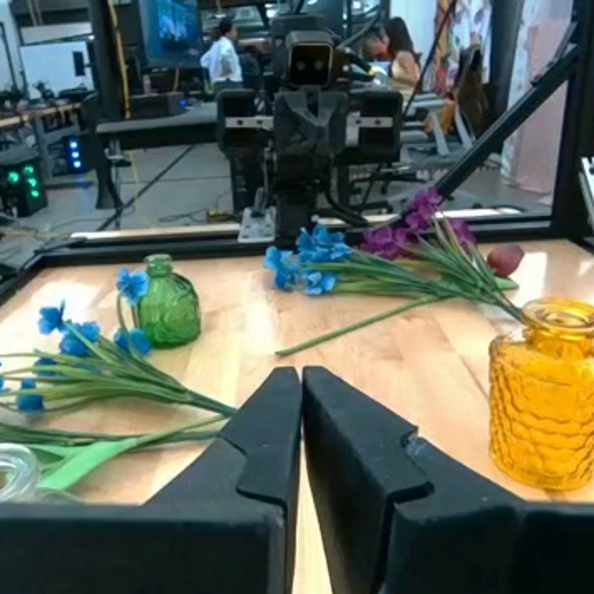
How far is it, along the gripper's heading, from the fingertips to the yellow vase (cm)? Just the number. 16.4
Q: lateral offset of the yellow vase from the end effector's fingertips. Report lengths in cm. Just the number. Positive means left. -15.5
